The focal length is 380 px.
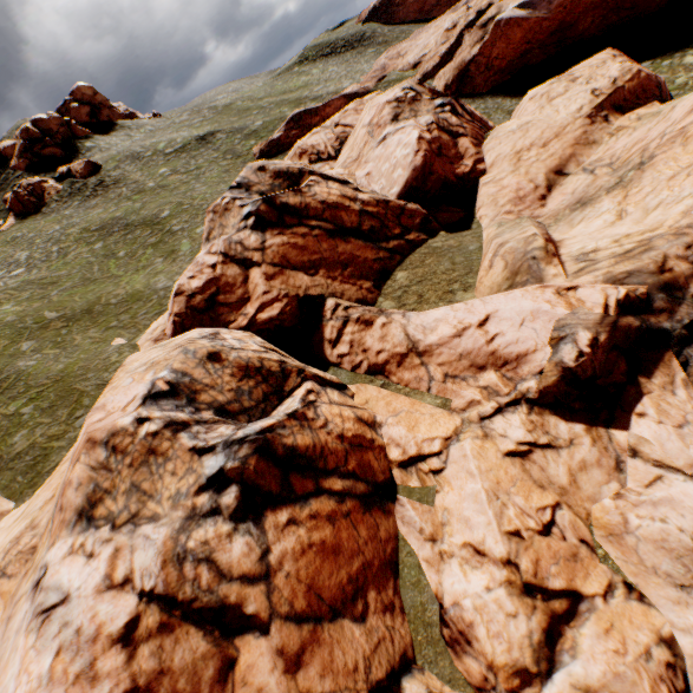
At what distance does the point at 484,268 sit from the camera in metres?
19.3

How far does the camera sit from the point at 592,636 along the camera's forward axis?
29.1 feet

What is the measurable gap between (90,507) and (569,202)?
2527cm

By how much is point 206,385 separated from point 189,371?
0.76 metres

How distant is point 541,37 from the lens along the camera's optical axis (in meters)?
36.5

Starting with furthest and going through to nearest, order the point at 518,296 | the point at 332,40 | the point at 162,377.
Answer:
the point at 332,40 > the point at 518,296 > the point at 162,377

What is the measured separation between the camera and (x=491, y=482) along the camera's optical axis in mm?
11981

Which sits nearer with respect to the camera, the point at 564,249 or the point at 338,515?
the point at 338,515

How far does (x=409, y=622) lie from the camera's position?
10.9 m

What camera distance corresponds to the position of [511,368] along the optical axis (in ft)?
47.6

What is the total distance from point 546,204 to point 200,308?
805 inches

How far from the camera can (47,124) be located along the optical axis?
54.7 meters

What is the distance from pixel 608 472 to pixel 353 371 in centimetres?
1073

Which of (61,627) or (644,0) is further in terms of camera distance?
(644,0)

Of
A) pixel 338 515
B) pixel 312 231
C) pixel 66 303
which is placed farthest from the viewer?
pixel 66 303

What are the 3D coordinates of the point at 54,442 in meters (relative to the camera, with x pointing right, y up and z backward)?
(-15.13, -4.98, -20.07)

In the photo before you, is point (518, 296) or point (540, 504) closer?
point (540, 504)

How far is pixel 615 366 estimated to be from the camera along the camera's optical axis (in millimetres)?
12886

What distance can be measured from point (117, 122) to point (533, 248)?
7246cm

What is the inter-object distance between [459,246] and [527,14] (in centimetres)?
3005

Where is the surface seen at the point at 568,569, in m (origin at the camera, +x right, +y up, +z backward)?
(6.09, -6.11, -10.19)

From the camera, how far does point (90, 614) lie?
8.15 meters

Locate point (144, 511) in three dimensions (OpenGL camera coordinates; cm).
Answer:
(-527, -433, -1005)
